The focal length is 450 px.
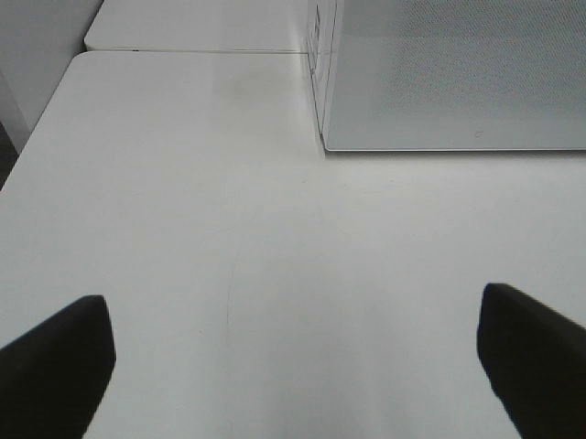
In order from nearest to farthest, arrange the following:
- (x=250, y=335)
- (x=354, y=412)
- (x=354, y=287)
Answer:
(x=354, y=412), (x=250, y=335), (x=354, y=287)

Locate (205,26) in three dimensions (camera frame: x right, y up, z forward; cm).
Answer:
(-14.3, 29.1, 76.1)

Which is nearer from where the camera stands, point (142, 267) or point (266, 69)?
point (142, 267)

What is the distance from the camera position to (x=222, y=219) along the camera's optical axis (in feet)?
1.562

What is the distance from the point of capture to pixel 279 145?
1.840 feet

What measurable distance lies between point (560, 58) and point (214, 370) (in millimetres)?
445

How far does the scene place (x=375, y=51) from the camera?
17.35 inches

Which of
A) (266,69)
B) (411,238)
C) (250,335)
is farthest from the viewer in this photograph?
(266,69)

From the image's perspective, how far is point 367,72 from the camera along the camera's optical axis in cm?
45.7

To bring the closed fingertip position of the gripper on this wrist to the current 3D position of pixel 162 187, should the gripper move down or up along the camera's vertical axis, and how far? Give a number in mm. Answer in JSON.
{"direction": "up", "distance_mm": 45}

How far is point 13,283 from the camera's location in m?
0.416

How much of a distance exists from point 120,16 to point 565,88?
670 millimetres

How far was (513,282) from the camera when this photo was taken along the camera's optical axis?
43.7 centimetres

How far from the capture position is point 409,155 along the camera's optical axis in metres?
0.557

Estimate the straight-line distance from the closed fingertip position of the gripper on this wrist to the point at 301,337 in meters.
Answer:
0.282

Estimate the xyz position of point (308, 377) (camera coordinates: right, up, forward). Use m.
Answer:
(0.014, -0.143, 0.366)

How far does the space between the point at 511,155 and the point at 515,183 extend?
49mm

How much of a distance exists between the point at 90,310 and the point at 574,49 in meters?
0.508

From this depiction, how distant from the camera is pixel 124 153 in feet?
1.775

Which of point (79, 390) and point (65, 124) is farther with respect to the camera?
point (65, 124)

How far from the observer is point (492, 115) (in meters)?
0.512

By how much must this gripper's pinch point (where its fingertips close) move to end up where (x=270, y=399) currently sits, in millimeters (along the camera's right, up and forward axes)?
(-16, -124, 233)

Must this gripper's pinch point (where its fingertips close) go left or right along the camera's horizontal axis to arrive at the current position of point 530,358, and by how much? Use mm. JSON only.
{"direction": "right", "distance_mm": 51}

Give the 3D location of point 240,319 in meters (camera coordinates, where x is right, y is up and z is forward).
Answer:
(-0.045, -0.106, 0.398)

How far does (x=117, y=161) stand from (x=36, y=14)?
22.2cm

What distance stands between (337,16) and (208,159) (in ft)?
0.726
